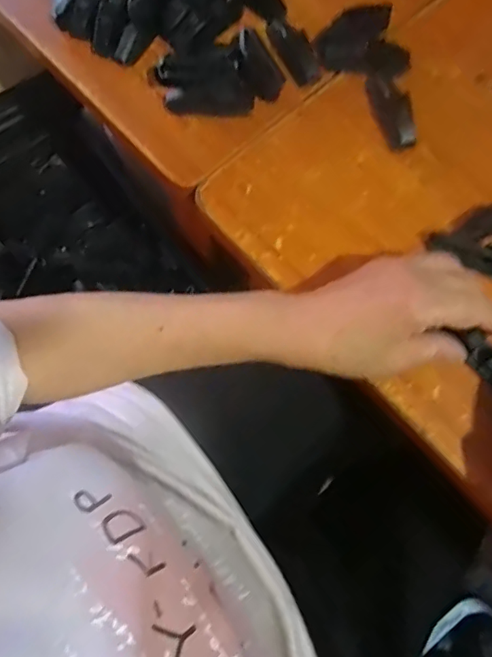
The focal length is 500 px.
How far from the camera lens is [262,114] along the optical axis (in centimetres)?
40.9

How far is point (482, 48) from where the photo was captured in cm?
43.3

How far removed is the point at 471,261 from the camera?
1.223 ft

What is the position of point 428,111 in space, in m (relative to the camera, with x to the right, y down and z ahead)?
(0.155, -0.183, 0.409)

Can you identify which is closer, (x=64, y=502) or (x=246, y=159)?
(x=64, y=502)

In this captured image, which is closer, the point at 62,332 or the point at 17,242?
the point at 62,332

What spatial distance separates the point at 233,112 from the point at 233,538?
342mm

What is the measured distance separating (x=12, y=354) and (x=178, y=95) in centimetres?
25.0

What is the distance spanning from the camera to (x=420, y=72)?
0.420 meters

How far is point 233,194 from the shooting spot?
394mm

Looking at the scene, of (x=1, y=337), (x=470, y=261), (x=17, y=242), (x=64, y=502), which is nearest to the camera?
(x=64, y=502)

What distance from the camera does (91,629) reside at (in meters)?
0.218

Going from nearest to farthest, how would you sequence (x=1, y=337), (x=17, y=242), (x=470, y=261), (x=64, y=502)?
(x=64, y=502), (x=1, y=337), (x=470, y=261), (x=17, y=242)

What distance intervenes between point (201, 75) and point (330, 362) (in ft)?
0.874

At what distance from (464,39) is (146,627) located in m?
0.510

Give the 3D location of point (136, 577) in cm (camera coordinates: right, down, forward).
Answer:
(-5.4, 12.1, 25.0)

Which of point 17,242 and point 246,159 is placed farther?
point 17,242

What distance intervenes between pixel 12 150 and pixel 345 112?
56.7cm

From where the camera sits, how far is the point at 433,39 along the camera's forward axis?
1.425 feet

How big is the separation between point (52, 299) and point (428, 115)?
0.336 m

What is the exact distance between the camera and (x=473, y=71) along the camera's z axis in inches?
16.82

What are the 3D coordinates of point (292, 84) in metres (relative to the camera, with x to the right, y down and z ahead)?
(0.040, -0.209, 0.413)

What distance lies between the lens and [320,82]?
416 mm
